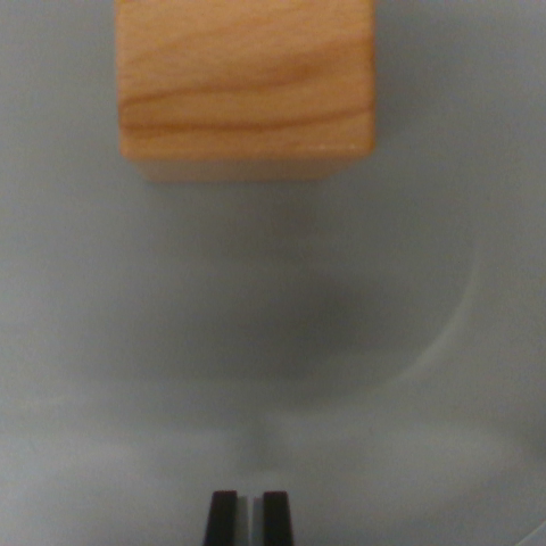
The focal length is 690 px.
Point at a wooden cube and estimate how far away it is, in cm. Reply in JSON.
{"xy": [246, 80], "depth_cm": 11.8}
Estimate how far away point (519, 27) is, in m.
0.165
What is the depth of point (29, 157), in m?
0.157
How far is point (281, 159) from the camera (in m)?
0.124
